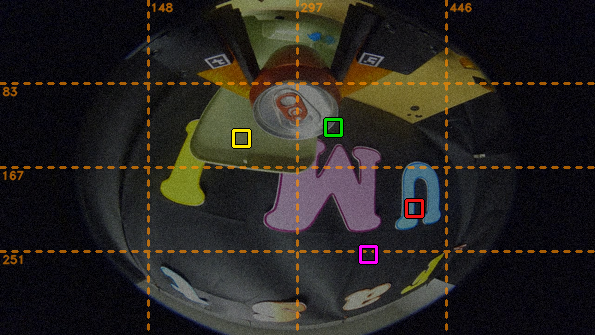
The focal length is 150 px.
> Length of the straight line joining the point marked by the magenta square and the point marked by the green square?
49.3 cm
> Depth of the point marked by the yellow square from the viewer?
20.0 cm
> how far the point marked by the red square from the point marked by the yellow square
61.0 cm
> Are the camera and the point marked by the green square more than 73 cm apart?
no
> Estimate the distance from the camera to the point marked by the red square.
40.6 cm
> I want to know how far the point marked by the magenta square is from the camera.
34.6 cm
